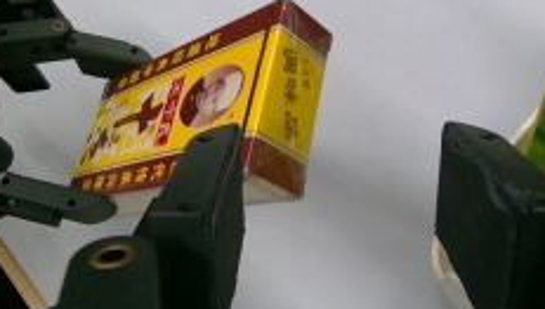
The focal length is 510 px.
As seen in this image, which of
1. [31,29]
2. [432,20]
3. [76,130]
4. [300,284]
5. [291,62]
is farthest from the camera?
[76,130]

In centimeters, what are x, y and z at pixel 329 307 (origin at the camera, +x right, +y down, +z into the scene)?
(3.1, 8.2, 28.0)

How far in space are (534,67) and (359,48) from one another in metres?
0.111

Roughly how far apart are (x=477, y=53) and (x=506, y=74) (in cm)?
2.3

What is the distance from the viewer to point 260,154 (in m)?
0.145

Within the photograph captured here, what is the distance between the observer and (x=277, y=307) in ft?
0.940

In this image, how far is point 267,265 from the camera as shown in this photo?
298 mm

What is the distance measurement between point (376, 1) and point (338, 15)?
2.9 centimetres

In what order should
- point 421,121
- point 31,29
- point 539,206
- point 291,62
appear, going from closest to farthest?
point 539,206 → point 291,62 → point 31,29 → point 421,121

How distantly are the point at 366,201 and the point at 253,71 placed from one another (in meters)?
0.163

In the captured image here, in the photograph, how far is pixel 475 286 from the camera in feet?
0.280

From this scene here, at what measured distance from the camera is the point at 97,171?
0.209 meters

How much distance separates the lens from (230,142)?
9.5 centimetres

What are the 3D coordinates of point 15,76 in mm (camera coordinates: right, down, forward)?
(-124, -38, 252)

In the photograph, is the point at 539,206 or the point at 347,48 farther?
the point at 347,48

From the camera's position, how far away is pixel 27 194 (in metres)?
0.199

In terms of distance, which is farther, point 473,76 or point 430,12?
point 430,12

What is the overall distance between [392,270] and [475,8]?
0.607 ft

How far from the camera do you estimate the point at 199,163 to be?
0.087m

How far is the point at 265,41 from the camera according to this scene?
15.8 centimetres

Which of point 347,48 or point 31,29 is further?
point 347,48

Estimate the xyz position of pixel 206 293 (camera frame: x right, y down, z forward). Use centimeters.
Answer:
(-0.9, 2.0, 7.4)

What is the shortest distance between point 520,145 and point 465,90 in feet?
0.259
